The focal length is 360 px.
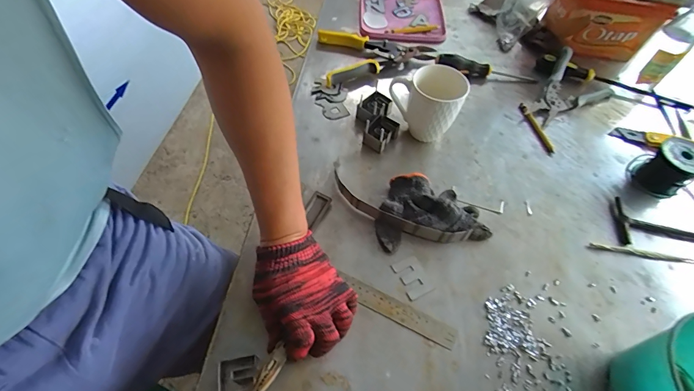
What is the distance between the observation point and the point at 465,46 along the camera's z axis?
77.9cm

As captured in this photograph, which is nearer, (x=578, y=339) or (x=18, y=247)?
(x=18, y=247)

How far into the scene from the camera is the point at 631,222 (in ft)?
1.78

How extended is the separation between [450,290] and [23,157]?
0.44 meters

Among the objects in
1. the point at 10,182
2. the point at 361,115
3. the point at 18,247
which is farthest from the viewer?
the point at 361,115

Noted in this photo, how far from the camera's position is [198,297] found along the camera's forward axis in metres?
0.45

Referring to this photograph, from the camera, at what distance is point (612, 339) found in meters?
0.45

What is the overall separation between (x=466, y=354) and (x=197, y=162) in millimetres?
1340

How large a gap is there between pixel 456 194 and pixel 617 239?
0.791 feet

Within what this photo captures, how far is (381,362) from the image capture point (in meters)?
0.42

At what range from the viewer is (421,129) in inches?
23.08

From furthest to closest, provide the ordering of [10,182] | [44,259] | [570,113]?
[570,113] → [44,259] → [10,182]

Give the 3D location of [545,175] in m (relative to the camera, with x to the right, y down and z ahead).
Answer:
(0.327, -0.034, 0.595)

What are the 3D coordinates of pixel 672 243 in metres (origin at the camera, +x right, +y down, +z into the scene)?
(0.481, 0.071, 0.532)

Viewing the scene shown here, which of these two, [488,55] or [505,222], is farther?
[488,55]

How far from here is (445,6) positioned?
82.8cm

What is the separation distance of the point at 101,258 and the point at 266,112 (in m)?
0.24

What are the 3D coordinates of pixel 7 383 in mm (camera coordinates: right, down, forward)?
(-317, 175, 336)

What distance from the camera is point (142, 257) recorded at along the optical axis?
424 millimetres

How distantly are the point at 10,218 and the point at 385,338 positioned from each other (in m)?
0.37

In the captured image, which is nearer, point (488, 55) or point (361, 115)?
point (361, 115)

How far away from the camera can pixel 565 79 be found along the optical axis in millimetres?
727

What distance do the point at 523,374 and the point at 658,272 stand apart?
269mm
